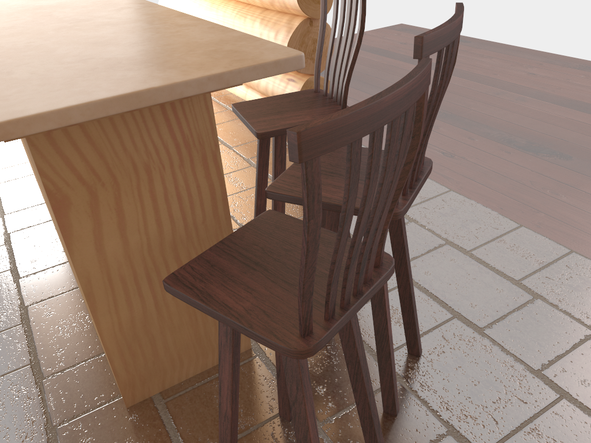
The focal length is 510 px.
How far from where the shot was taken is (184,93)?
1.18 m

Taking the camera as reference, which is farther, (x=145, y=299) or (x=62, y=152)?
(x=145, y=299)

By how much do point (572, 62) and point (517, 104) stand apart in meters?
1.45

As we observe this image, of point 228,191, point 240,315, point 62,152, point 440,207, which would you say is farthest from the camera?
point 228,191

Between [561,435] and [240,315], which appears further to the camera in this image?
[561,435]

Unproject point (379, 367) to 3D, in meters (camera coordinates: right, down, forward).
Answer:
(0.29, 0.50, 1.76)

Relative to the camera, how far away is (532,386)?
190cm

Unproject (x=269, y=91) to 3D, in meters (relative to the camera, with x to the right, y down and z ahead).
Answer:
(-0.21, -1.08, 4.24)

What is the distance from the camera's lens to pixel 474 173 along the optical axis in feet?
11.0

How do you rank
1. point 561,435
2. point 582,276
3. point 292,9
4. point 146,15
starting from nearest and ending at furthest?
1. point 561,435
2. point 146,15
3. point 582,276
4. point 292,9

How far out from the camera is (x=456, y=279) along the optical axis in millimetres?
2450

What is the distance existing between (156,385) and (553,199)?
2.42 meters

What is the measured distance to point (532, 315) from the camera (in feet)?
7.26

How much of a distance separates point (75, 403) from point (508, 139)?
10.7ft

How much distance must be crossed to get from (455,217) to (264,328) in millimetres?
2131

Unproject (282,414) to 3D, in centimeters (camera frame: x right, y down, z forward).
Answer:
(-5, 70, 185)

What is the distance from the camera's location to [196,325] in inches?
76.8

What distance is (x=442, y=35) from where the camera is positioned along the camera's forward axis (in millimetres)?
1165

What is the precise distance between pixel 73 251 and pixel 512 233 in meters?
2.19

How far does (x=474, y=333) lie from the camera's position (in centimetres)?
214

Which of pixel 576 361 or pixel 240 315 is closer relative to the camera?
pixel 240 315

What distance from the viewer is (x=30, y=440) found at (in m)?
1.85

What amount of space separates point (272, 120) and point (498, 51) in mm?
4699
